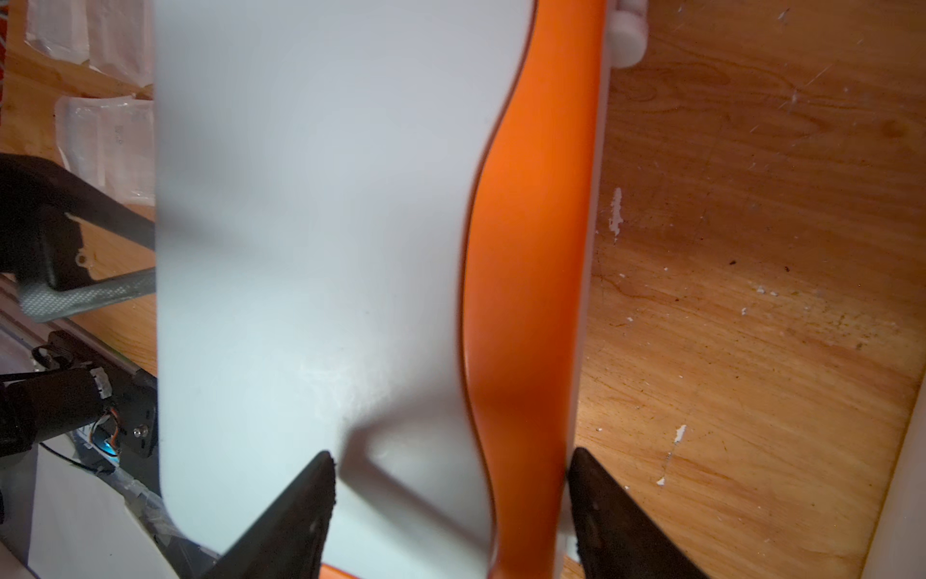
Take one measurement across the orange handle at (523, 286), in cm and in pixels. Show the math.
Real size ≈ 2.9 cm
Edges: (462, 280), (585, 293)
Size in pixels = √((585 − 462)² + (293 − 280)²) = 124 px
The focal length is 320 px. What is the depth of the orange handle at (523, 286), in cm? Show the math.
Depth = focal length × real size / size in pixels = 320 × 2.9 / 124 = 7.5 cm
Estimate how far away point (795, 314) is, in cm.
18.8
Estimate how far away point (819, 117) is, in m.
0.18
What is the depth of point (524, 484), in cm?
8.5
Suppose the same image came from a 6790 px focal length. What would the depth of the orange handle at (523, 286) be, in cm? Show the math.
Depth = focal length × real size / size in pixels = 6790 × 2.9 / 124 = 158.8 cm
